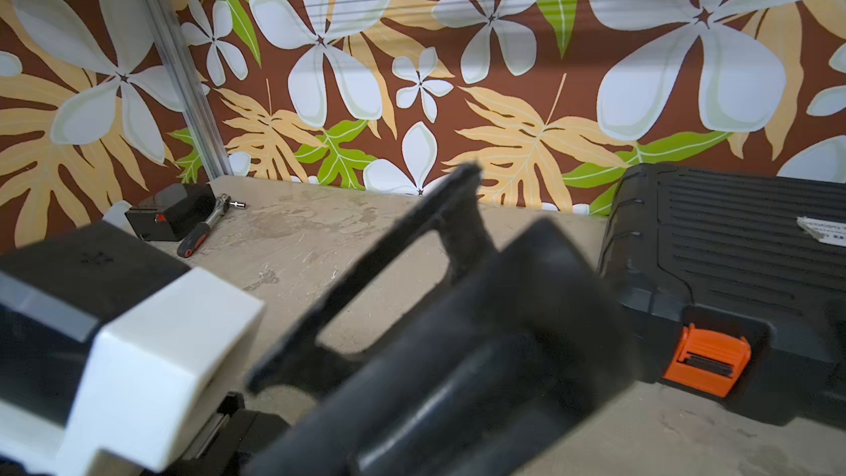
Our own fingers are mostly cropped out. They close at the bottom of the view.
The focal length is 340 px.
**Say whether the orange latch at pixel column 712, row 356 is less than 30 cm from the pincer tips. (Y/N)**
Y

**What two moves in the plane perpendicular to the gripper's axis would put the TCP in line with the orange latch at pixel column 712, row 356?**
right 19.3 cm / down 6.7 cm

